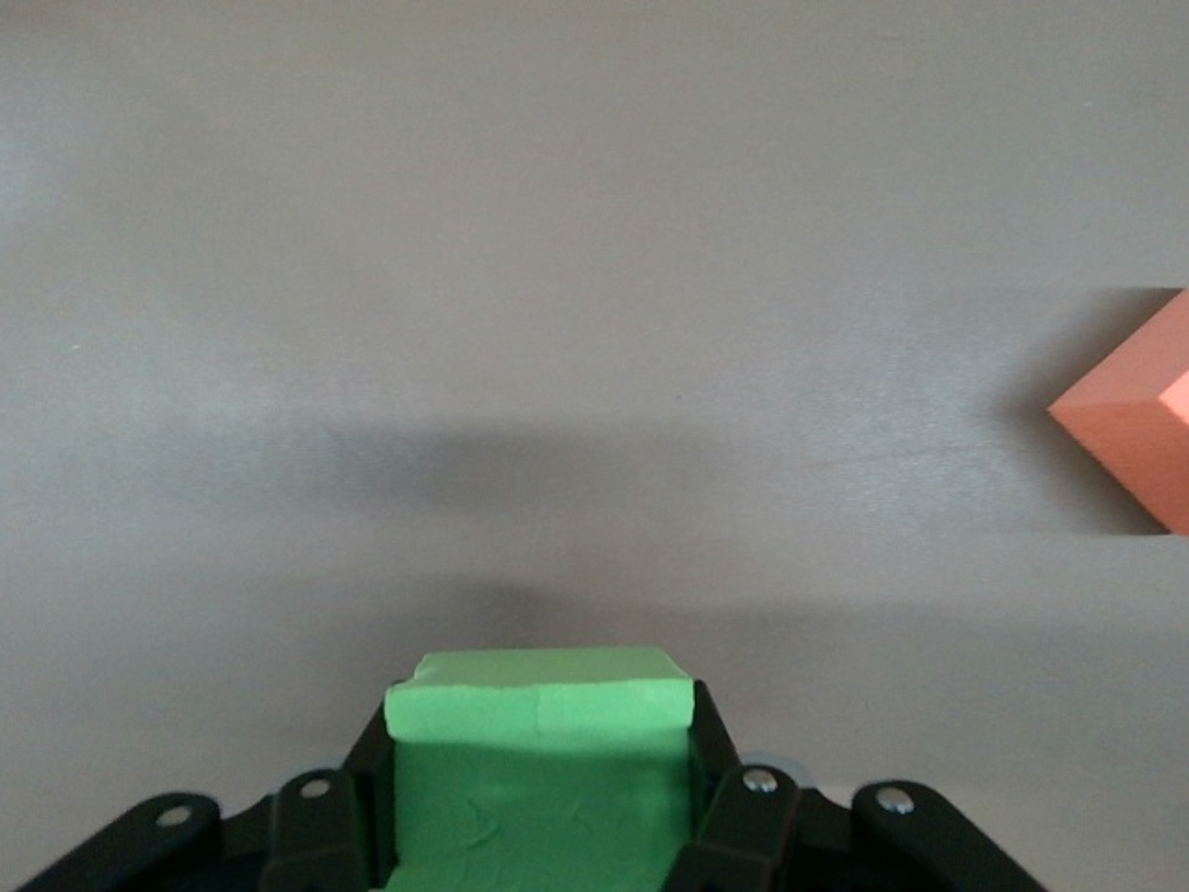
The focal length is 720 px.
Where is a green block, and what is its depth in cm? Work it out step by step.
Position in the image: (543, 760)
Edges: (396, 770), (688, 770)
Size in the image = 688 - 396 = 292 px
True size ≈ 5.2 cm
Depth = focal length · true size / size in the image = 720 · 5.2 / 292 = 12.8 cm
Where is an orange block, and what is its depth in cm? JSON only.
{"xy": [1124, 409], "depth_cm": 20.8}
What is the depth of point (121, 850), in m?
0.097
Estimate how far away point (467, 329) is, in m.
0.274
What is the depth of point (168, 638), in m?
0.290
